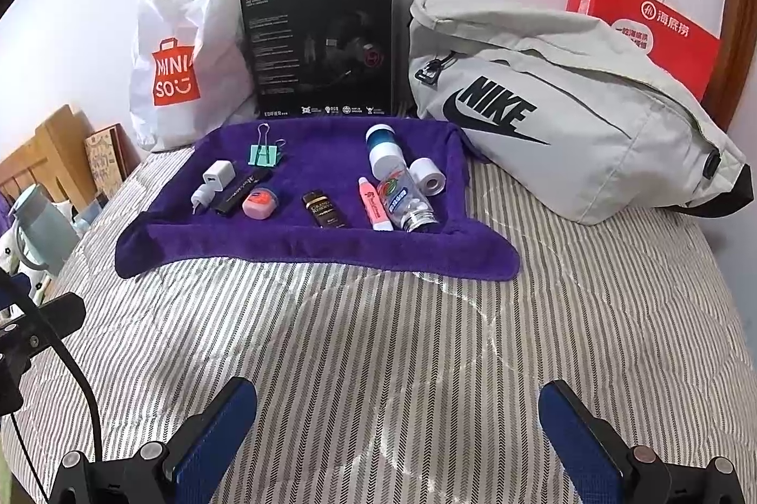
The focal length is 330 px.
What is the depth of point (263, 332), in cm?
24.3
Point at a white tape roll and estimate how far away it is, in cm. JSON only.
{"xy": [427, 174], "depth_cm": 31.0}
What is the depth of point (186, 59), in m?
0.30
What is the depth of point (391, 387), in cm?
21.9
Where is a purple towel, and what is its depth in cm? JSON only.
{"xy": [294, 241], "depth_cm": 26.2}
